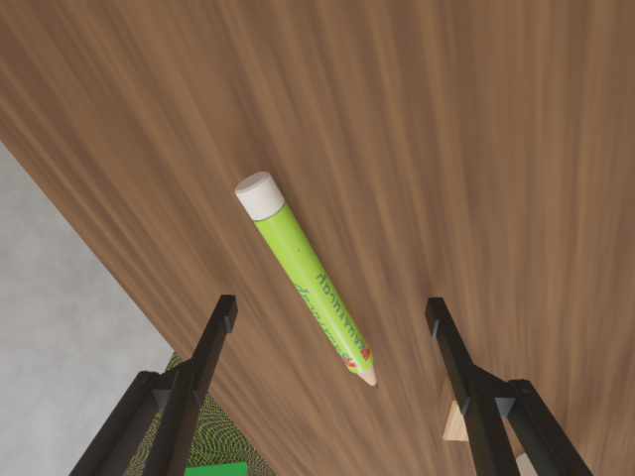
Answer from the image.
Input: closest to cam between the marker seen at (305, 271) and the spot at (250, 462)?
1. the marker seen at (305, 271) 2. the spot at (250, 462)
Output: 1
Input: What distance separates the spot at (16, 342) from the camera?
1. 0.216 m 2. 0.311 m 3. 0.448 m
Output: 3
Input: How do the spot at (158, 175) and the spot at (42, 409) compare, which is closer to the camera?
1. the spot at (158, 175) 2. the spot at (42, 409)
Output: 1
Input: Checking: how far is the spot at (189, 116) from my camera right now?
1. 0.128 m 2. 0.083 m 3. 0.053 m
Output: 1
Input: Camera-to-spot at (15, 37) range?
1. 0.117 m 2. 0.231 m
Output: 1
Input: Tell me the distance between the camera and the spot at (166, 204).
1. 0.324 m 2. 0.150 m 3. 0.700 m
Output: 2
